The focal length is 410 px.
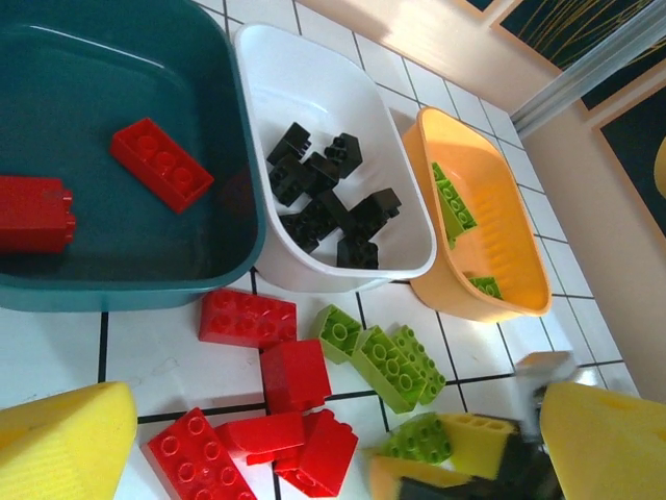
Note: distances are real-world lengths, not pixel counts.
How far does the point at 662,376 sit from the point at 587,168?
1.213 feet

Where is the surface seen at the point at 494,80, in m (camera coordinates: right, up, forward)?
(0.300, 0.315, 0.750)

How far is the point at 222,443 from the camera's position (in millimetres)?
231

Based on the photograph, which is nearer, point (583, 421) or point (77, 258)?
point (583, 421)

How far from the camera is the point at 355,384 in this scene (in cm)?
32.2

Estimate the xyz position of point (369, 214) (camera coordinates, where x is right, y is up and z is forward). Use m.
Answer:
(0.033, 0.033, 0.355)

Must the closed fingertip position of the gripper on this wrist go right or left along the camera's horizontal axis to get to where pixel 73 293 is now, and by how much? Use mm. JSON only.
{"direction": "left", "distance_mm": 116}

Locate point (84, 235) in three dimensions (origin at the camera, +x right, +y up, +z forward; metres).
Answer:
(-0.153, 0.010, 0.254)

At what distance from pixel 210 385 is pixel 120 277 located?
88mm

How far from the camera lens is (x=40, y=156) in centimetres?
26.0

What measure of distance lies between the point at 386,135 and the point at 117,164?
9.55 inches

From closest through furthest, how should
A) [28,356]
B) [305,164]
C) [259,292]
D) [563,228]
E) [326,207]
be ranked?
[28,356]
[259,292]
[326,207]
[305,164]
[563,228]

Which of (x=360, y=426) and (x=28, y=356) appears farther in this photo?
(x=360, y=426)

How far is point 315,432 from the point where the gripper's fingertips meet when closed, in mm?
176

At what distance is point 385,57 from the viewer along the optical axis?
2.023 ft

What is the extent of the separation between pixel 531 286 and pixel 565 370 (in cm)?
26.6

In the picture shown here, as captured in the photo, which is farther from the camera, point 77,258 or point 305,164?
point 305,164

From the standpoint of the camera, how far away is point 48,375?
8.45 inches

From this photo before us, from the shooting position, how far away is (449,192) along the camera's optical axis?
1.507 ft

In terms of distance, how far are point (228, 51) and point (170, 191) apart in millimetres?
119

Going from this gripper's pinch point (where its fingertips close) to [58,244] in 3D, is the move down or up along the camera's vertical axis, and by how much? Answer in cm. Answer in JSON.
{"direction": "up", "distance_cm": 3.9}

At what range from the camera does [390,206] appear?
1.157 ft

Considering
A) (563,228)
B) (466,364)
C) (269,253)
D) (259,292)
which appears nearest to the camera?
(269,253)

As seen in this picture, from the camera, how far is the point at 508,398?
0.420m

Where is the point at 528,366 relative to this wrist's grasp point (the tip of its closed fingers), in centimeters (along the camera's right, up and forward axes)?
(10.2, -2.5, 12.1)

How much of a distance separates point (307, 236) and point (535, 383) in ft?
0.629

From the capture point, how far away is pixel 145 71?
0.337m
